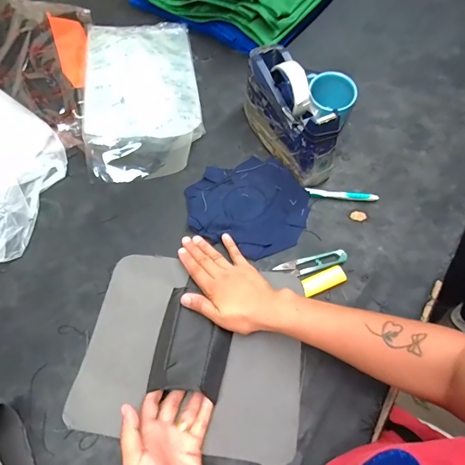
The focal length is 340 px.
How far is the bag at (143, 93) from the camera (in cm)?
62.8
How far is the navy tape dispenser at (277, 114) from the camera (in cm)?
54.2
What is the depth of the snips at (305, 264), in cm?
48.2
